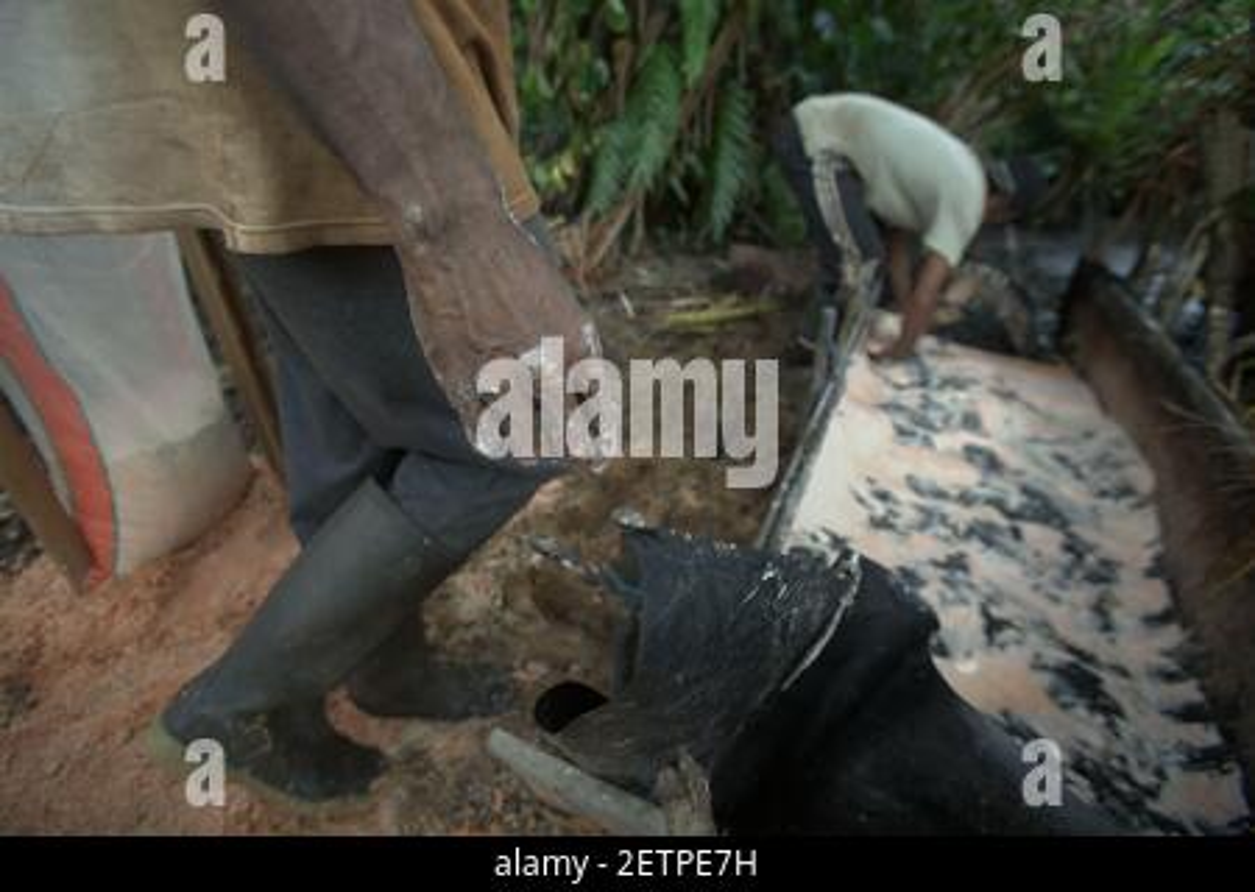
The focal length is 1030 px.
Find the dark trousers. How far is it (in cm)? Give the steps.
Location: (372, 400)
Opposite edges: (274, 257), (469, 550)
Size in the image = √((469 - 274)² + (550 - 257)²) = 352 px
Physical size ≈ 39.0 cm
Depth = focal length × physical size / size in the image = 1030 × 39.0 / 352 = 114.1 cm
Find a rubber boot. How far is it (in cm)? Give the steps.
Location: (313, 653)
Opposite edges: (241, 773), (397, 508)
Size in the image = √((397 - 241)² + (773 - 508)²) = 308 px
Physical size ≈ 36.7 cm
Depth = focal length × physical size / size in the image = 1030 × 36.7 / 308 = 122.7 cm
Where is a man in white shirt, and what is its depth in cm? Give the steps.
Location: (896, 196)
Opposite edges: (793, 115), (963, 255)
Size in the image = √((963 - 793)² + (255 - 115)²) = 220 px
Physical size ≈ 61.0 cm
Depth = focal length × physical size / size in the image = 1030 × 61.0 / 220 = 285.6 cm
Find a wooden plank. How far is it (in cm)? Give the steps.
Location: (235, 335)
Opposite edges: (193, 229), (283, 469)
Size in the image = √((283 - 193)² + (469 - 229)²) = 256 px
Physical size ≈ 42.5 cm
Depth = focal length × physical size / size in the image = 1030 × 42.5 / 256 = 171.0 cm
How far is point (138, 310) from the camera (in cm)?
159.6
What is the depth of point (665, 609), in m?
1.23
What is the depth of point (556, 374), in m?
0.95
